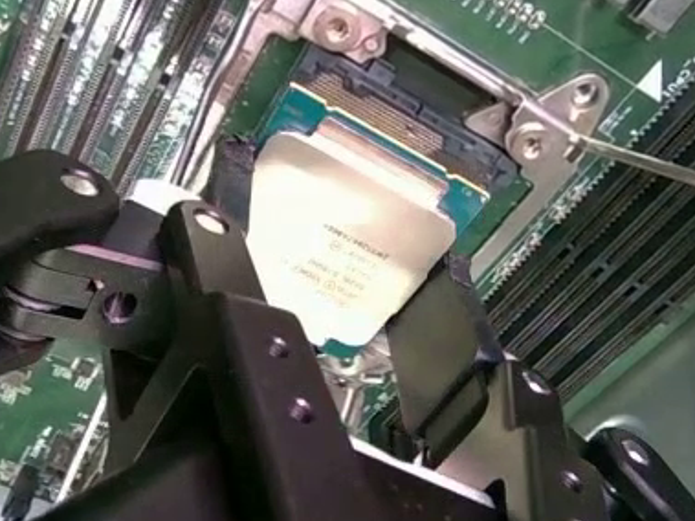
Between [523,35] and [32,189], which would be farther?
[523,35]

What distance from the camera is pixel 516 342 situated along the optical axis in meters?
0.186

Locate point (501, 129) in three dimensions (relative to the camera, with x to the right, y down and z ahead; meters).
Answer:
(0.031, -0.027, 0.153)

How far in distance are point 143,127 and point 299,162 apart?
35 mm

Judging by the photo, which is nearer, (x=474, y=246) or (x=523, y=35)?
(x=523, y=35)

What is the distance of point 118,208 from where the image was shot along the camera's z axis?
0.108 metres

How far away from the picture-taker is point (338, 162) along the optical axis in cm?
14.2

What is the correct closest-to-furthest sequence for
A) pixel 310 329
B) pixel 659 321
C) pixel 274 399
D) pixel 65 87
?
pixel 274 399 < pixel 65 87 < pixel 310 329 < pixel 659 321

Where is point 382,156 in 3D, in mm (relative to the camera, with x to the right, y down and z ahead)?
(7, -21, 149)

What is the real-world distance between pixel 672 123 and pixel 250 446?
0.394 feet

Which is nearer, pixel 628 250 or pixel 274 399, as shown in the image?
pixel 274 399

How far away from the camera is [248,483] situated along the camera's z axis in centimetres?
7.0

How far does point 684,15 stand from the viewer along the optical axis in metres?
0.144

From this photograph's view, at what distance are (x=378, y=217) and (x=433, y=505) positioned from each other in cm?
7.1

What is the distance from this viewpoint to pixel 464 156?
15.5 centimetres

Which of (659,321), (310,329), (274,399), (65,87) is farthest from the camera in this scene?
(659,321)

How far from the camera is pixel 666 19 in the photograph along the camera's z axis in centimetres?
13.7

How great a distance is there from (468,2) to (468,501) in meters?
0.092

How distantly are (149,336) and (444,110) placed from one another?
0.078m

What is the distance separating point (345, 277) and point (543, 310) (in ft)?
0.179

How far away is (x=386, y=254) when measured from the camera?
154 mm

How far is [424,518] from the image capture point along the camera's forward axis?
8.6cm

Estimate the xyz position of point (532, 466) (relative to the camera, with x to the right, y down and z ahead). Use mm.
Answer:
(24, 27, 98)
